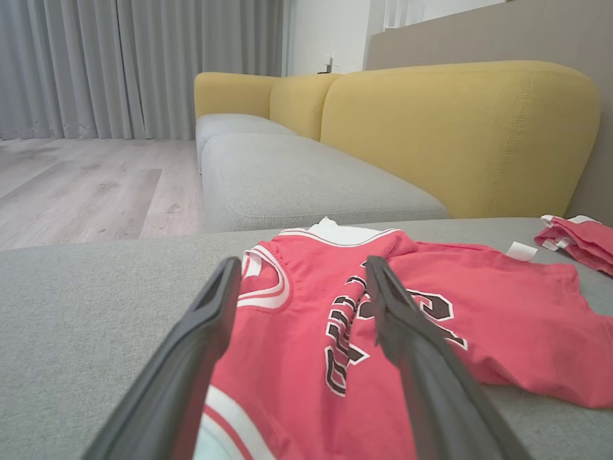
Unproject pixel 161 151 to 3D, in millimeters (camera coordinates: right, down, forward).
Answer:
(-1253, -685, 2710)

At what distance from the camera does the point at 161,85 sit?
313.3 centimetres

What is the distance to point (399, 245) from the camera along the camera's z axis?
354 millimetres

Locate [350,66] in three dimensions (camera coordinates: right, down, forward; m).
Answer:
(0.274, -1.006, 1.946)

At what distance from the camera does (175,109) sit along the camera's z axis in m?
3.252

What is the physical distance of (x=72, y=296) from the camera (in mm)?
272

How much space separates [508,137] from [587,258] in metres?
0.385

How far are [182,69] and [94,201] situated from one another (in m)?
2.192

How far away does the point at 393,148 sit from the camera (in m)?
1.055

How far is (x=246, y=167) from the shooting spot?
2.794 ft

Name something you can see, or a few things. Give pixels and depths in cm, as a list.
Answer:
- grey fabric cushion (21, 319): 24.0 cm
- folded red cloth (602, 249): 38.8 cm

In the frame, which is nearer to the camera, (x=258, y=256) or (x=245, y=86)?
(x=258, y=256)

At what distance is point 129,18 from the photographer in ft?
9.305

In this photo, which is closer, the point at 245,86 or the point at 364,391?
the point at 364,391

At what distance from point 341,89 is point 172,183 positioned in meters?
1.105

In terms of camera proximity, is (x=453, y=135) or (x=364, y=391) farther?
(x=453, y=135)

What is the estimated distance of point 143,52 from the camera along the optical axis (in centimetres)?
297.3

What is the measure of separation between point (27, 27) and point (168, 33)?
1176 mm
